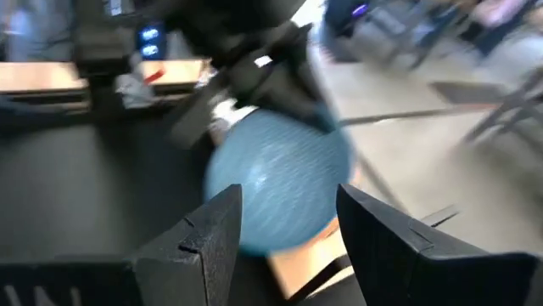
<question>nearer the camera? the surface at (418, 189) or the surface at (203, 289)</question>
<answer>the surface at (203, 289)</answer>
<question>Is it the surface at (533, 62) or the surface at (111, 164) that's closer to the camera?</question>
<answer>the surface at (111, 164)</answer>
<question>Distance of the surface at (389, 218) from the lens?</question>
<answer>7 centimeters</answer>
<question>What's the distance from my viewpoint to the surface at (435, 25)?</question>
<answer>333 centimeters</answer>
